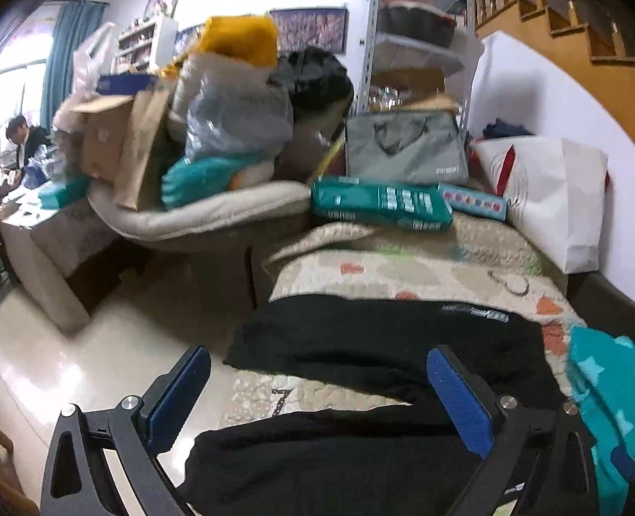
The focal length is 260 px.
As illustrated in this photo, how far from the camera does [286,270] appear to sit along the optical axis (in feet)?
1.633

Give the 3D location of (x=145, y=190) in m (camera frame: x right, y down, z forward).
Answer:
(-0.445, -0.180, 0.546)

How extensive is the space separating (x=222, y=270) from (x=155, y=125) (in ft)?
2.041

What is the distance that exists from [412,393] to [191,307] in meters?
0.825

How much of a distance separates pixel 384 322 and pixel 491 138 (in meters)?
0.600

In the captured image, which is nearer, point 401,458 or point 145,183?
point 401,458

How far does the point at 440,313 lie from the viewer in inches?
13.79

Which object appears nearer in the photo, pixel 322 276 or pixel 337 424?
pixel 337 424

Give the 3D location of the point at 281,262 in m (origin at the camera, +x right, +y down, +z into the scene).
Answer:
(-0.074, 0.008, 0.529)

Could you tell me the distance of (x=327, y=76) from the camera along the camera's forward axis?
82.5 cm

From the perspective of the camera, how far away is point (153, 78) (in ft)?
1.654

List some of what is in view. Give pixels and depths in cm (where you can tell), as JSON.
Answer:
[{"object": "teal box", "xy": [379, 203], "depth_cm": 55.0}, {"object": "floor", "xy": [89, 358]}, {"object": "patterned quilt", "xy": [404, 270], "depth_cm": 48.8}]

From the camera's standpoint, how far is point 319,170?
757 mm

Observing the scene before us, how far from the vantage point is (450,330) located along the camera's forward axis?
32.7cm

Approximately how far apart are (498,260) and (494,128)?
0.360m

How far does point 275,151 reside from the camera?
28.74 inches

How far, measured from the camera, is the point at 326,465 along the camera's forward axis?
0.599 ft

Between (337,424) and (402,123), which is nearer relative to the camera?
(337,424)
